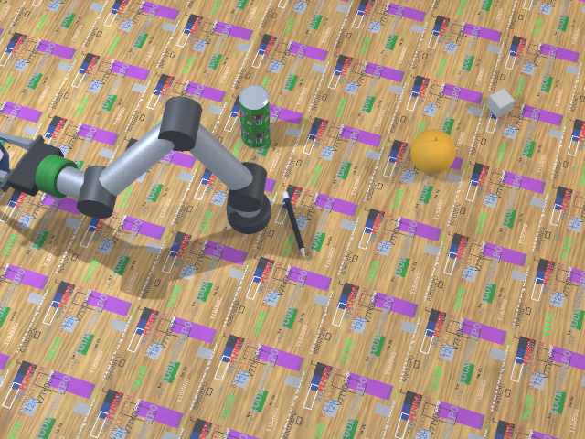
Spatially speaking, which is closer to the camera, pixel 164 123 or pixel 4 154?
pixel 164 123

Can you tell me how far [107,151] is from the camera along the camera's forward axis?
2.04 m

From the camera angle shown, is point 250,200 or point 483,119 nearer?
point 250,200

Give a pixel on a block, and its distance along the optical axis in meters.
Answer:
[500, 102], 2.055 meters

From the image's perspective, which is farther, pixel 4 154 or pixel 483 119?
pixel 483 119

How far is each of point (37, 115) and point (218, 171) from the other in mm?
463

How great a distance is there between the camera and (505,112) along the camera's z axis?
2.08 m

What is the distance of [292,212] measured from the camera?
1.97 metres

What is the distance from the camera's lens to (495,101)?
6.746ft

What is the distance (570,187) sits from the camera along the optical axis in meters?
2.01

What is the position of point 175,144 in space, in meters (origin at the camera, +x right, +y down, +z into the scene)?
(-0.186, -0.118, 1.734)

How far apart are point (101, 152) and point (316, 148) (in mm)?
399

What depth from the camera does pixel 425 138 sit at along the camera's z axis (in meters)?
1.97

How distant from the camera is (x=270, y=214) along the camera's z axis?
6.408 feet

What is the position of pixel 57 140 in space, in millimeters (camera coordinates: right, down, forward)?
(-439, -148, 2049)

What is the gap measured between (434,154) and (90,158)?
0.63 metres

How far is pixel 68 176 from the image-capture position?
1780 millimetres

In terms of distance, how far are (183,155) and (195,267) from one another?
0.23 meters
